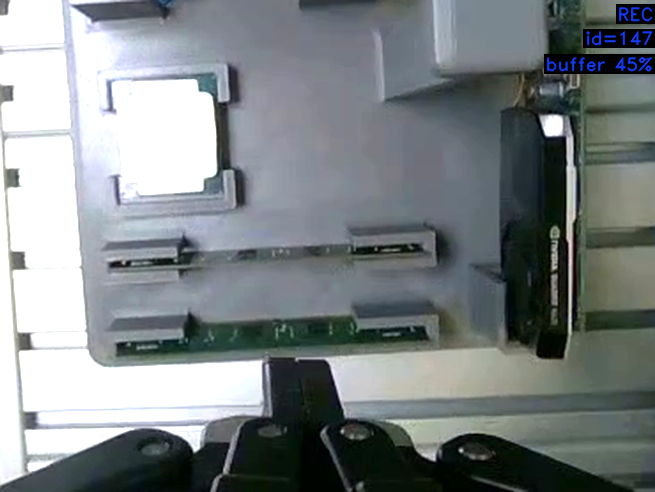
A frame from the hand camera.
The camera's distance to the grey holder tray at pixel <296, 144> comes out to 32 centimeters.
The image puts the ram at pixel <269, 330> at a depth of 32 centimeters.
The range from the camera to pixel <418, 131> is 32 centimeters.
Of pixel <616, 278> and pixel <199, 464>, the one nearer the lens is pixel <199, 464>.
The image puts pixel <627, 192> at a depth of 34 centimeters.
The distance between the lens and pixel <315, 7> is 31 centimeters.
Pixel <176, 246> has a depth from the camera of 30 centimeters.
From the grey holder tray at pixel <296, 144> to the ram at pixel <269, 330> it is 9 centimeters.
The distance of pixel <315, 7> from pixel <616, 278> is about 19 centimeters.
